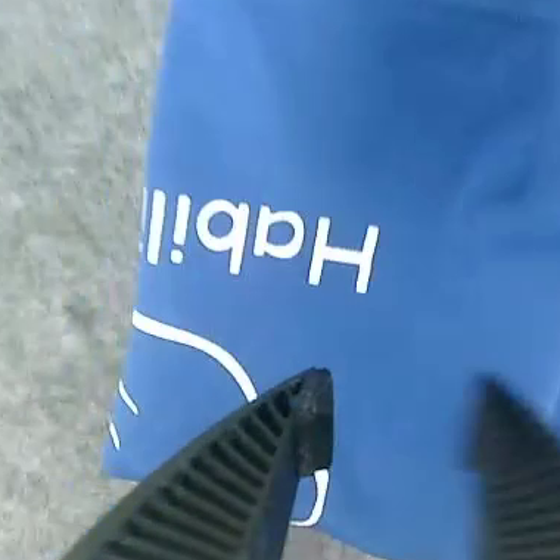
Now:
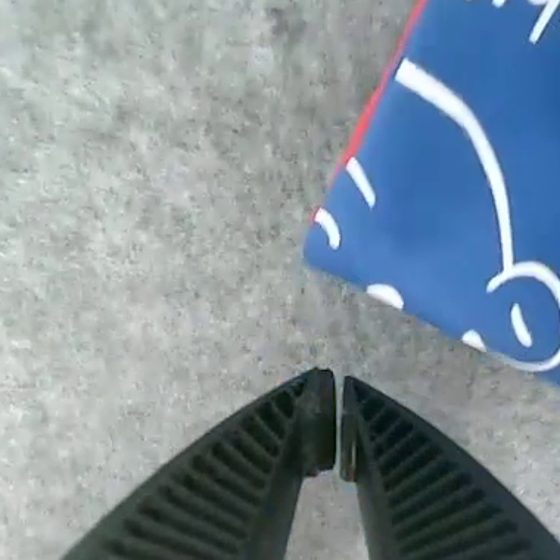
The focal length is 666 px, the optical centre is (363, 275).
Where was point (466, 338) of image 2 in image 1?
hidden
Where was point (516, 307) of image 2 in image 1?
hidden
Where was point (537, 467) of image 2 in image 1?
out of view
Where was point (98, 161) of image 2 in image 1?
out of view
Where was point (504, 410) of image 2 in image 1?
out of view
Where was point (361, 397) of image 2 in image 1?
on the gripper
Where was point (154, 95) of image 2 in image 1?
out of view
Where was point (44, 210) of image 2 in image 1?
out of view
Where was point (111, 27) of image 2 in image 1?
out of view
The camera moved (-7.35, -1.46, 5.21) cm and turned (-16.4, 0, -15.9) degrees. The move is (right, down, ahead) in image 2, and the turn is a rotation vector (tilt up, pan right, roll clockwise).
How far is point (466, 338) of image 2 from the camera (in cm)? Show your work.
Same point in image 1: hidden, so can't triangulate
Estimated depth ≈ 16.7 cm
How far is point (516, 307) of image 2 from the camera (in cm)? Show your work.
Same point in image 1: hidden, so can't triangulate
Estimated depth ≈ 16.3 cm
